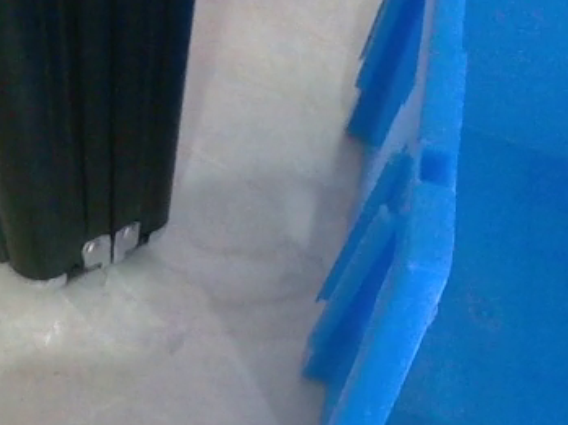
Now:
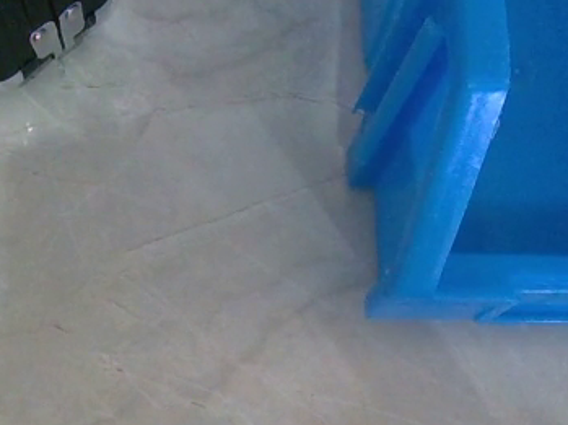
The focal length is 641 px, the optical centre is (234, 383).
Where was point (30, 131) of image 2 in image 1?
[59, 330]
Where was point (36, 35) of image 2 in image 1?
[90, 245]
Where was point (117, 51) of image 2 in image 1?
[162, 271]
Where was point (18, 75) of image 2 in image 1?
[62, 278]
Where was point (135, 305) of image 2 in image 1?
out of view
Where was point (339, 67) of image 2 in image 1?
hidden
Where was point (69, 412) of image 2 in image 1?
out of view
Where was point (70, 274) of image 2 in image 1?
out of view
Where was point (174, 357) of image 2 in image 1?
out of view
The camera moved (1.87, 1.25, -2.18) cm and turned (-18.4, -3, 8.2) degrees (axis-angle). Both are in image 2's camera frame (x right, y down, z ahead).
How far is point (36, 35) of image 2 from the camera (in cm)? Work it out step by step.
In image 1: (90, 245)
Lens distortion: small
Corrected for the turn = (90, 245) rotated by (18.4, 3, -8.2) degrees = (73, 33)
Shift in x = 73 - 36 = 37 px
Pixels from centre = 73 - 234 = -161 px
Depth = (focal length · move right - pixels from centre · move ahead) / shift = (641 · 1.87 - (-161) · (-2.18)) / 37 = (1198.67 - 350.98) / 37 = 847.69 / 37 = 22.9 cm
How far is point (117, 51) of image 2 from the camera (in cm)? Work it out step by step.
In image 1: (162, 271)
Lens distortion: small
Corrected for the turn = (162, 271) rotated by (18.4, 3, -8.2) degrees = (157, 51)
Shift in x = 157 - 117 = 40 px
Pixels from centre = 157 - 234 = -77 px
Depth = (focal length · move right - pixels from centre · move ahead) / shift = (641 · 1.87 - (-77) · (-2.18)) / 40 = (1198.67 - 167.86) / 40 = 1030.81 / 40 = 25.8 cm
